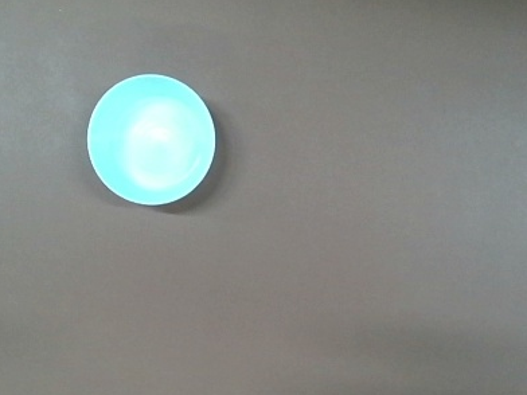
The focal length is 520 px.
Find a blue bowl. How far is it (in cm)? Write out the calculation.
Position in the image: (151, 140)
Edge pixels: (105, 93), (197, 185)
Apparent size = sqrt((197 - 105)**2 + (185 - 93)**2) = 130 px
Actual size ~ 12.1 cm
Distance from the camera = focal length * actual size / apparent size = 520 * 12.1 / 130 = 48.4 cm
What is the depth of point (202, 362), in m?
0.550
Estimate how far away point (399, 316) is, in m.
0.536
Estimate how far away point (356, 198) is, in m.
0.525
